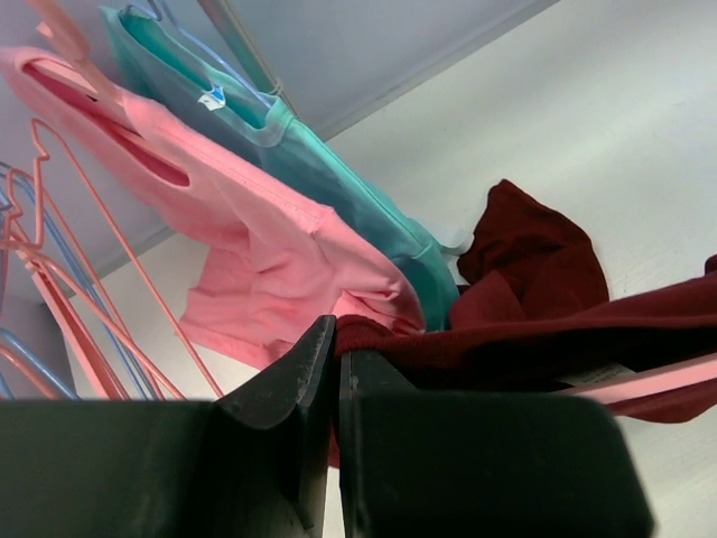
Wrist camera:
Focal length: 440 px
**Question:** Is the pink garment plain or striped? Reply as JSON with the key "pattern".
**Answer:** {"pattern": "plain"}

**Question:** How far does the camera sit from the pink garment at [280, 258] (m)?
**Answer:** 0.522

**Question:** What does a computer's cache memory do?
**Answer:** It keeps frequently used data close to the processor so it can be reached faster.

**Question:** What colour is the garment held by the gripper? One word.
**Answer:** Maroon

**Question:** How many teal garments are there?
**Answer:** There is one teal garment.

